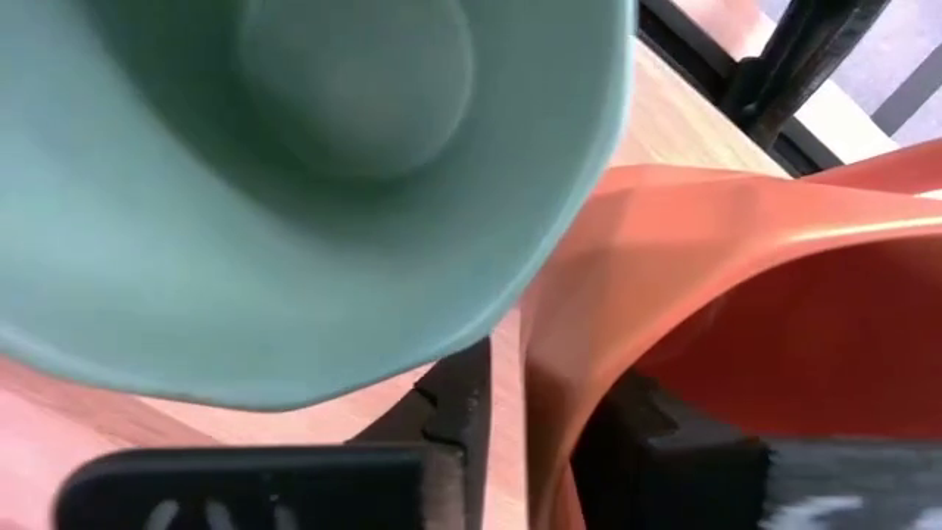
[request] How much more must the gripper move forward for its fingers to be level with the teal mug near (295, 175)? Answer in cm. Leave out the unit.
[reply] 3.1
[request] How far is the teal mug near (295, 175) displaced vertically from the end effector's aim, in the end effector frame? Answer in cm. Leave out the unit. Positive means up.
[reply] 3.4
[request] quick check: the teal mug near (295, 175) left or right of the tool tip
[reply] left
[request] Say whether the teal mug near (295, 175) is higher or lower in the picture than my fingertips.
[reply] higher
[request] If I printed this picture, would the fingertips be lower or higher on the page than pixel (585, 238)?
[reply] lower
